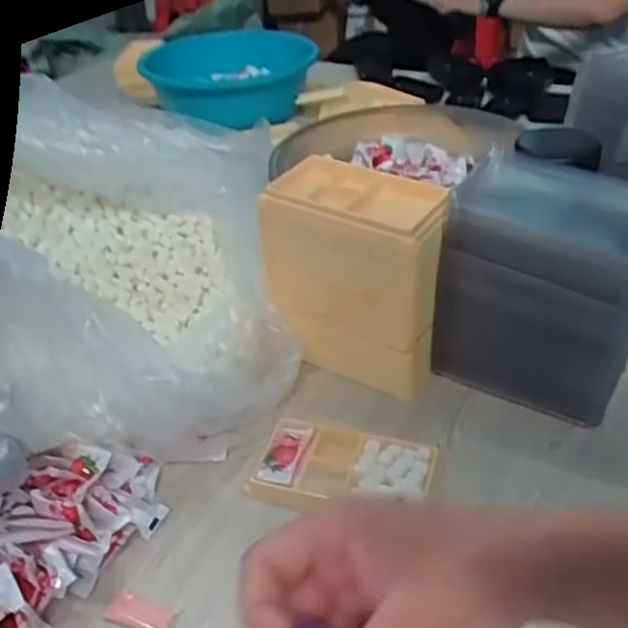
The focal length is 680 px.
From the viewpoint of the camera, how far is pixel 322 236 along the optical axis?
52.2 cm

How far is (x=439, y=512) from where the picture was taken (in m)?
0.266

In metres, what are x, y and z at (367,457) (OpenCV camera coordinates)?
(0.040, 0.108, 0.507)

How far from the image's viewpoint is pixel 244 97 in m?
1.068

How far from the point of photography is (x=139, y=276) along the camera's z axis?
0.707 m

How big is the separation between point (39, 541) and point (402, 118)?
2.333 ft

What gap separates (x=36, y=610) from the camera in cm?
41.3

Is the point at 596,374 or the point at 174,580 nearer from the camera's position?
the point at 174,580

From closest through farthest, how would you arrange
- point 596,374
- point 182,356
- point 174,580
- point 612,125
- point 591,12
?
point 174,580
point 596,374
point 182,356
point 612,125
point 591,12

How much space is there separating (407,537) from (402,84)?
1.132 m

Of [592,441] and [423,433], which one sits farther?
[423,433]

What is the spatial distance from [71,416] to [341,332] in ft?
0.722

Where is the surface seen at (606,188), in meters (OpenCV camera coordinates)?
(0.221, -0.095, 0.512)

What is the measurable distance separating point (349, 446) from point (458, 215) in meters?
0.193

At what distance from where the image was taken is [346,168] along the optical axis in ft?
1.835

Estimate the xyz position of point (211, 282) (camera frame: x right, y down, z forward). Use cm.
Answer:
(-10.5, -3.3, 69.3)

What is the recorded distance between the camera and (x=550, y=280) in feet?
1.559

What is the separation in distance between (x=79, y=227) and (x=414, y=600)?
61.9cm

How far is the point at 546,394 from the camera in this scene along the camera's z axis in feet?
1.739

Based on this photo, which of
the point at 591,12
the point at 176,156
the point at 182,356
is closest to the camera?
the point at 182,356

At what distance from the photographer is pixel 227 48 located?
1233 millimetres

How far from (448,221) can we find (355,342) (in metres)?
0.127

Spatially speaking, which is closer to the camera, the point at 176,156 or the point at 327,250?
the point at 327,250
